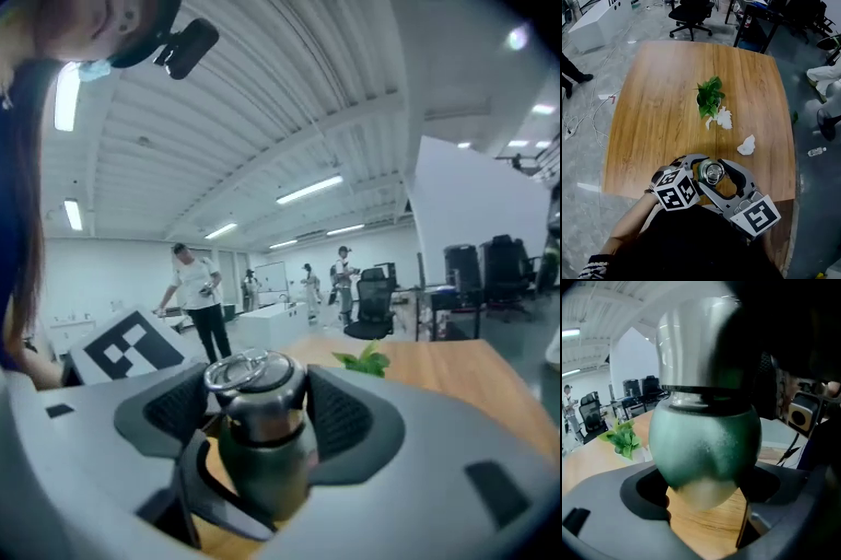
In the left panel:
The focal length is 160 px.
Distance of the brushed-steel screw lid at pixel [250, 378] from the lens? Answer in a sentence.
The camera is separated from the brushed-steel screw lid at pixel [250, 378] by 0.09 metres.

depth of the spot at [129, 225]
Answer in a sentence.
The distance from the camera to the spot at [129, 225] comes out to 2.77 metres.

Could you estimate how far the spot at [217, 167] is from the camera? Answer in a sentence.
The range from the camera to the spot at [217, 167] is 2.02 metres.

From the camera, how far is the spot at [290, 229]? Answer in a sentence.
The depth of the spot at [290, 229] is 5.48 metres.

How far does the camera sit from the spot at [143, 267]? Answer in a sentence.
The spot at [143, 267] is at a depth of 3.29 metres.

